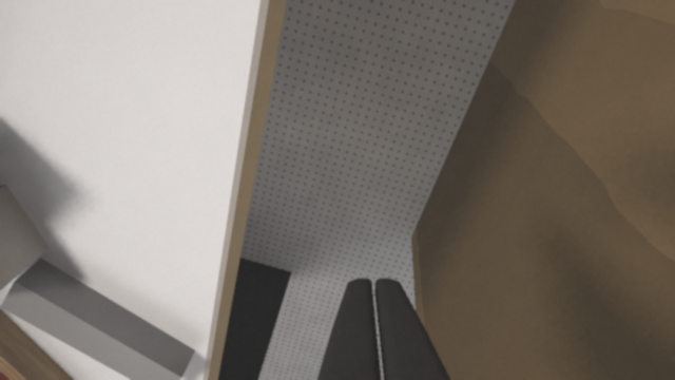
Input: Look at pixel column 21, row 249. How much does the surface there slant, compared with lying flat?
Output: 90 deg
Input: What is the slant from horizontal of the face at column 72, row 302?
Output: 90 deg
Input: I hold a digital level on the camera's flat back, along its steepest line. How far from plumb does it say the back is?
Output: 60 deg
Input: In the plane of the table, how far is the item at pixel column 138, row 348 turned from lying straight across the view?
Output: 40 deg
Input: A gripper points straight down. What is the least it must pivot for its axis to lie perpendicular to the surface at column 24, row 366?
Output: 90 deg
